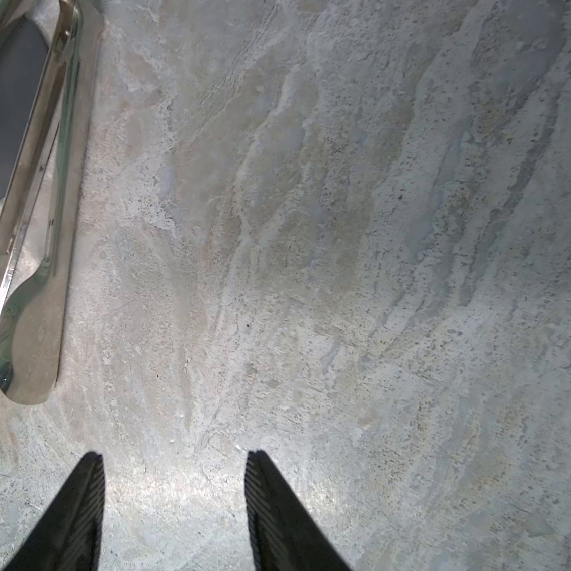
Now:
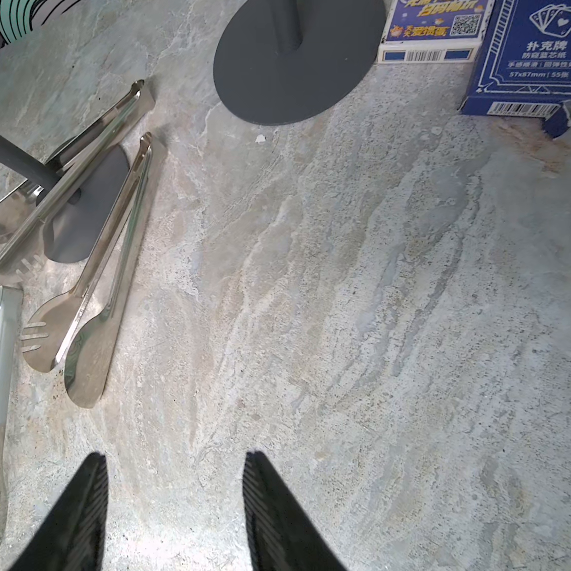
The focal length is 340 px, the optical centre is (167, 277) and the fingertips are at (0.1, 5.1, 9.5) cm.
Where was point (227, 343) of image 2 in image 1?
[224, 291]
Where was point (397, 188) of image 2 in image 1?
[458, 33]
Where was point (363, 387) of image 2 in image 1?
[420, 326]
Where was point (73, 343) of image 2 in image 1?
[2, 319]
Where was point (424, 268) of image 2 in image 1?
[501, 149]
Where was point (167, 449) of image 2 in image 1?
[156, 439]
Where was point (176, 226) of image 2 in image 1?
[131, 133]
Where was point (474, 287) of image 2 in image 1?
out of view
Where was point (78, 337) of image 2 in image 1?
[8, 309]
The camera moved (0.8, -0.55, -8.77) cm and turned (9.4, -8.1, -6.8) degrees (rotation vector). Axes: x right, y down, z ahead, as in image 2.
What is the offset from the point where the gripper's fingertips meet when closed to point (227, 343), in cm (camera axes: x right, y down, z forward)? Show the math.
Match in image 1: (224, 291)
Lens distortion: small
With the camera's turn undone = (224, 291) rotated by (-9.4, 8.1, 6.8) degrees = (271, 359)
Shift in x = 271 - 227 = 44 px
Pixels from centre = 271 - 167 = 104 px
Depth = (focal length × move right - pixels from centre × move ahead) / shift = (340 × 0.8 - 104 × (-8.77)) / 44 = (272 - (-912.08)) / 44 = 1184.08 / 44 = 26.9 cm
Right of the camera ≈ 4.8 cm
Down from the camera ≈ 4.9 cm
Offset = (right, down, depth) - fingertips = (4.8, 4.9, 26.9) - (0.1, 5.1, 9.5) = (4.7, -0.2, 17.4) cm
Between the fingers? no
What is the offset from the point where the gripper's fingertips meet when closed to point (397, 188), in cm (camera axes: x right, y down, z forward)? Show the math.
Match in image 1: (458, 33)
Lens distortion: small
With the camera's turn undone = (458, 33) rotated by (-9.4, 8.1, 6.8) degrees = (544, 120)
Shift in x = 544 - 397 = 147 px
Pixels from centre = 544 - 167 = 377 px
Depth = (focal length × move right - pixels from centre × move ahead) / shift = (340 × 0.8 - 377 × (-8.77)) / 147 = (272 - (-3306.29)) / 147 = 3578.29 / 147 = 24.3 cm
Right of the camera ≈ 16.4 cm
Down from the camera ≈ -6.0 cm
Offset = (right, down, depth) - fingertips = (16.4, -6.0, 24.3) - (0.1, 5.1, 9.5) = (16.3, -11.1, 14.8) cm
Between the fingers? no
